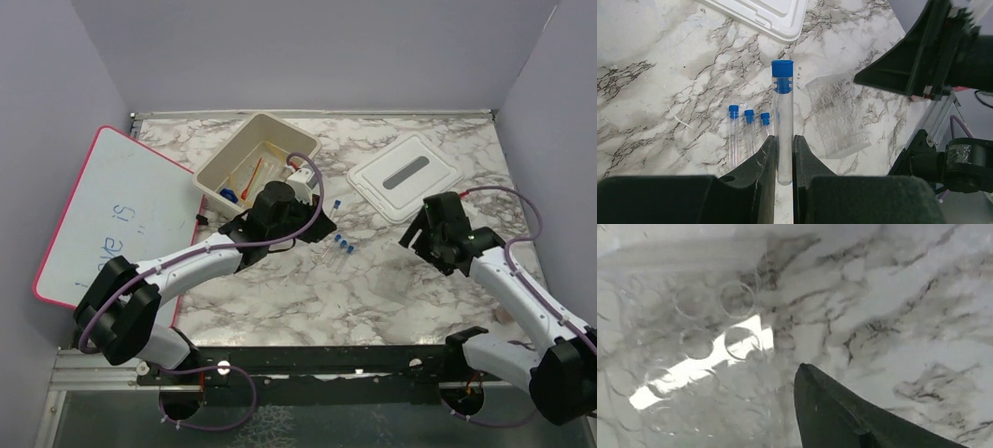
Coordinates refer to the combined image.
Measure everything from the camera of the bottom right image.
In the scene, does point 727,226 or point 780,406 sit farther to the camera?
point 780,406

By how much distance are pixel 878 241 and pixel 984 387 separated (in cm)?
8.0

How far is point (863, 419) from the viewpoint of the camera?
0.335 ft

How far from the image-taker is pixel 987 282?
207 mm

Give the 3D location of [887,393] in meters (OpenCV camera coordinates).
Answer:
(0.041, 0.026, 0.230)

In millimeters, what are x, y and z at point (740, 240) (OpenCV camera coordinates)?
(-25, -43, 207)

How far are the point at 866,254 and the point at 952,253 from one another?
0.033 m

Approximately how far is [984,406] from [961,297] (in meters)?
0.052

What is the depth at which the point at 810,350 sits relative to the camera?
225 mm

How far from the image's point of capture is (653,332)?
9.00 inches

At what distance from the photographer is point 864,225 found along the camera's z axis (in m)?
0.201

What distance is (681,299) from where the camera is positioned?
22.0 cm

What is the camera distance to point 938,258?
0.670 feet

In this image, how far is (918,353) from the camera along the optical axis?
8.69 inches

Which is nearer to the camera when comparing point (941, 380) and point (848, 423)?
point (848, 423)

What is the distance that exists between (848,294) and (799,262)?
0.084 feet

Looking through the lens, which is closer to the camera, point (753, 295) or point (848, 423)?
point (848, 423)
